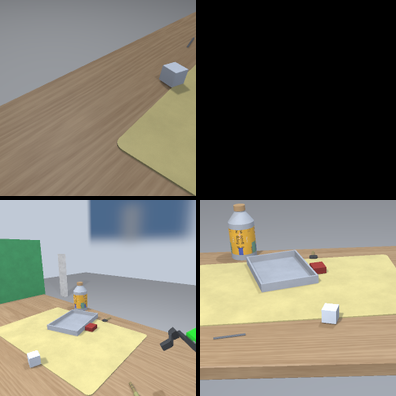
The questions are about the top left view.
Operator: camera to the block near [173, 74] distance pls
A: 20.0 cm
B: 87.7 cm
C: 9.5 cm
D: 41.8 cm
Robot: D
Operator: I need to know: is the spot at [4, 160] over 67 cm from the camera?
A: No
B: Yes
Robot: A
Operator: Distance of the spot at [32, 43] from the lens?
A: 363.0 cm
B: 194.9 cm
Robot: B
Operator: Can you tell me which is farther away, the spot at [15, 22] or the spot at [59, 100]?
A: the spot at [59, 100]
B: the spot at [15, 22]
Robot: B
Operator: Which is closest to the camera between the spot at [147, 106] and the spot at [138, 179]?
A: the spot at [138, 179]
B: the spot at [147, 106]
Robot: A
Operator: Depth to the spot at [108, 100], please.
A: 38.8 cm
B: 102.4 cm
C: 63.0 cm
D: 23.9 cm
Robot: A
